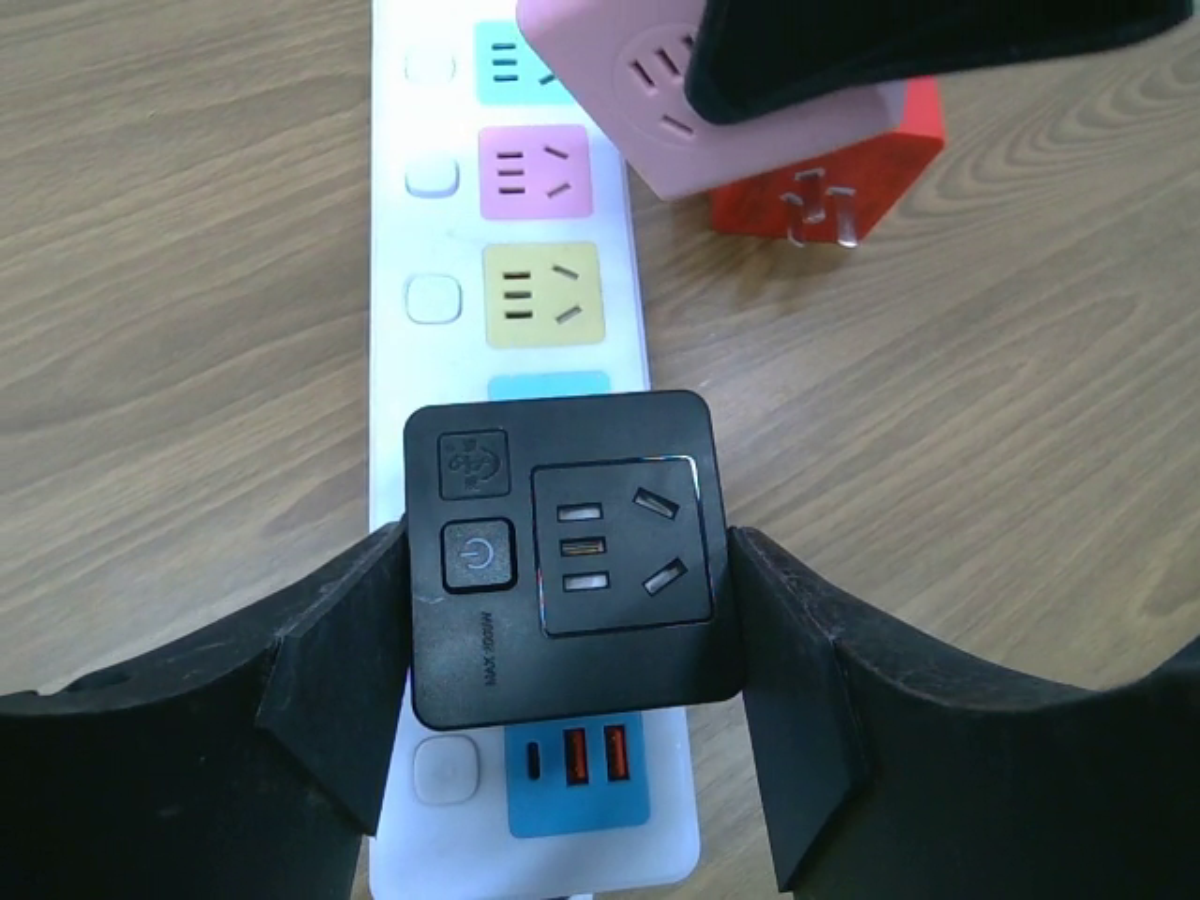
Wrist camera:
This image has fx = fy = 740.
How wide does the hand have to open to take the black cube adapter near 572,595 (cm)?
roughly 6 centimetres
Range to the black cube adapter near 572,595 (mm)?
I'd say 128 millimetres.
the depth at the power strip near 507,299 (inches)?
That's 7 inches.
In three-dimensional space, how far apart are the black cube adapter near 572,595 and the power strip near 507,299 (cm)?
Best guess: 8 centimetres.
